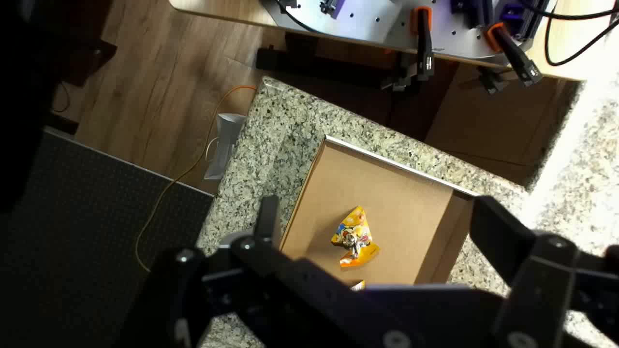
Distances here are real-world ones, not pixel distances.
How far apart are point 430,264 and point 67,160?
1516 mm

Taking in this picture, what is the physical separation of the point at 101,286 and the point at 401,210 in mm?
1467

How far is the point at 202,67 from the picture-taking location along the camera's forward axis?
1.49m

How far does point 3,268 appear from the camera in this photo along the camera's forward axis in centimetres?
154.1

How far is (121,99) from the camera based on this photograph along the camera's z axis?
1.49 m

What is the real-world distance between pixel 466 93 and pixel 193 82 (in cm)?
108.5

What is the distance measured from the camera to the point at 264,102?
0.67 metres

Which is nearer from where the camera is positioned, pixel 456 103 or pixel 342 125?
pixel 342 125

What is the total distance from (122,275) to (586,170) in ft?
5.56

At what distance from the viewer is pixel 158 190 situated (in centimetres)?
154.1

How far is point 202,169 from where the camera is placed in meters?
1.55

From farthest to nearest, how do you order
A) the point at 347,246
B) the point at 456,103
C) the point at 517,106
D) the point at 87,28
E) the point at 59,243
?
the point at 59,243 → the point at 87,28 → the point at 456,103 → the point at 517,106 → the point at 347,246

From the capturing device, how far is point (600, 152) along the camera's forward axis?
0.71 meters

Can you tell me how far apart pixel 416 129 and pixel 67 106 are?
147.3cm

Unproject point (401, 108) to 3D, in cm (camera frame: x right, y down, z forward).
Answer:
(38.2, -28.0, 150.7)

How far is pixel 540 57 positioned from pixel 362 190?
0.37 metres

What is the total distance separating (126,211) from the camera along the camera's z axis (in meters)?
1.54

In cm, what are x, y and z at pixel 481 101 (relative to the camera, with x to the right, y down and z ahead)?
(54.2, -23.3, 113.0)

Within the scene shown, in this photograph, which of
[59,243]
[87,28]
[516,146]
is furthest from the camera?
[59,243]

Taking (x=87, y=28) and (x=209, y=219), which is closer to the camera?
(x=209, y=219)

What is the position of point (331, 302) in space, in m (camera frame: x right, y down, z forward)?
(0.005, 0.030, 0.082)

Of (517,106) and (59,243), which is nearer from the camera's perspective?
(517,106)

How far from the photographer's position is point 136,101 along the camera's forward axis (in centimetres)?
149.8
